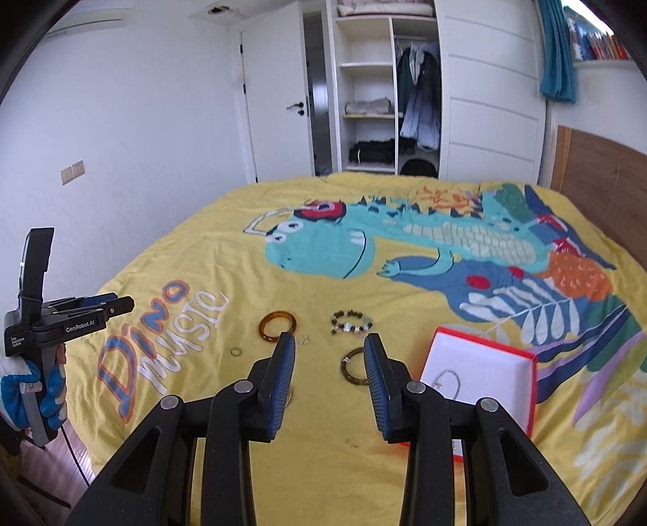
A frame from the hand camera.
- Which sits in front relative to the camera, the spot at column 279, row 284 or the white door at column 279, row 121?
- the spot at column 279, row 284
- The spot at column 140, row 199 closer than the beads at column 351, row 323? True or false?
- false
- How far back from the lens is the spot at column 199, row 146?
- 1.735 m
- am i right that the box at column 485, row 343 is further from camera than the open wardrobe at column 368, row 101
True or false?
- false
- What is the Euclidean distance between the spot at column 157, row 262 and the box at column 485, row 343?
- 0.961 m
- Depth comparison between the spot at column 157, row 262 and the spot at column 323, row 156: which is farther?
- the spot at column 323, row 156
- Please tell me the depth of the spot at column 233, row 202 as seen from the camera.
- 1.123 m
